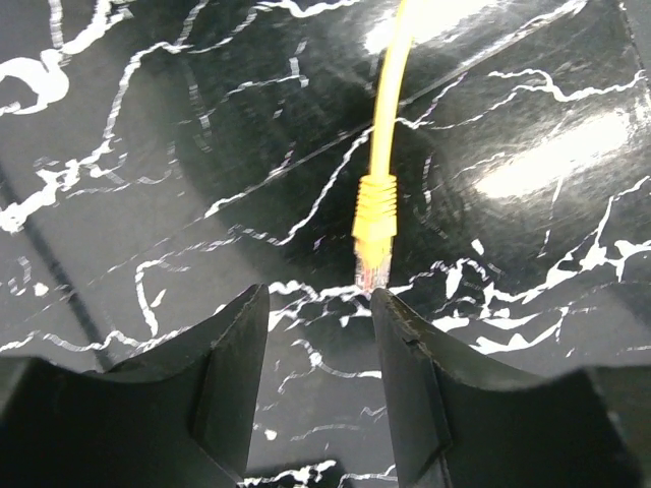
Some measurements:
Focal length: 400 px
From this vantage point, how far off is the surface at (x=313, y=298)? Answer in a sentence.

The surface at (x=313, y=298) has a depth from the camera of 6.6 inches.

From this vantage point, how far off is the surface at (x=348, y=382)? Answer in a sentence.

The surface at (x=348, y=382) has a depth from the camera of 7.2 inches.

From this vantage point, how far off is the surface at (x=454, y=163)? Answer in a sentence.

The surface at (x=454, y=163) has a depth from the camera of 5.4 inches.

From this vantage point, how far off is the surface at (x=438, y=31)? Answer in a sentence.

The surface at (x=438, y=31) has a depth from the camera of 4.8 inches.

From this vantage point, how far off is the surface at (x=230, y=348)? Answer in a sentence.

The surface at (x=230, y=348) has a depth from the camera of 3.6 inches.

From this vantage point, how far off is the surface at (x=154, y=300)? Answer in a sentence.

The surface at (x=154, y=300) has a depth from the camera of 7.3 inches.

